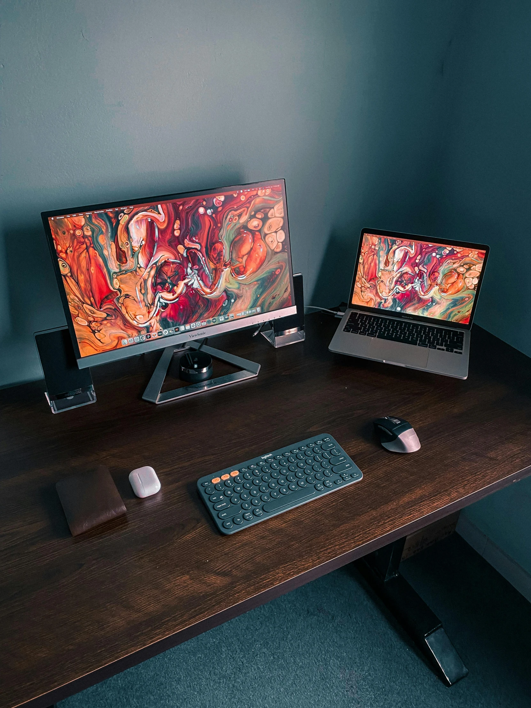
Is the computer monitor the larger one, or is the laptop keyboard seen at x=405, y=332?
the computer monitor
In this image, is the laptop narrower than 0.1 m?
no
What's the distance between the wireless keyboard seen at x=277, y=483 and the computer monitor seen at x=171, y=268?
0.46 m
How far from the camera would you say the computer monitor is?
1.32 m
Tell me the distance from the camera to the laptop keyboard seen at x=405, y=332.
1.53 m
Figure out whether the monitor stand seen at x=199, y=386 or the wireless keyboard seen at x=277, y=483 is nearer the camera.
the wireless keyboard
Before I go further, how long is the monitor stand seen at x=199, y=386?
0.24 m
